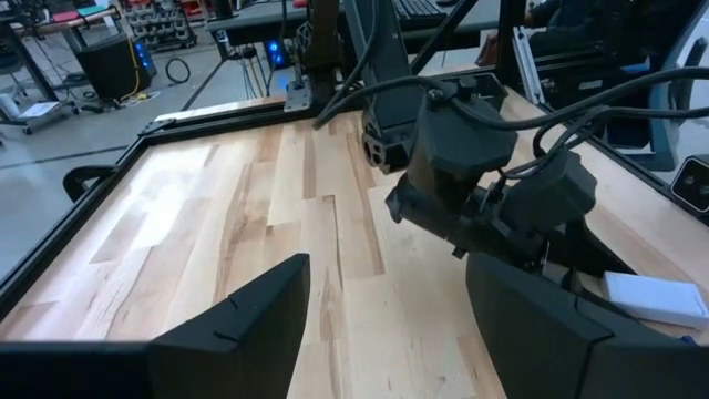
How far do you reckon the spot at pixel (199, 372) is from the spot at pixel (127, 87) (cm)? around 455.1 cm
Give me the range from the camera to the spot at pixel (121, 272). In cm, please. around 40.9 cm
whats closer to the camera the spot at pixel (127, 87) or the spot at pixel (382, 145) the spot at pixel (382, 145)
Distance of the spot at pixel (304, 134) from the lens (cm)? around 64.3 cm
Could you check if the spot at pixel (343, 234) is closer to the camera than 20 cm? no
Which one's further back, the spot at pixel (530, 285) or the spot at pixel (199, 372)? the spot at pixel (530, 285)
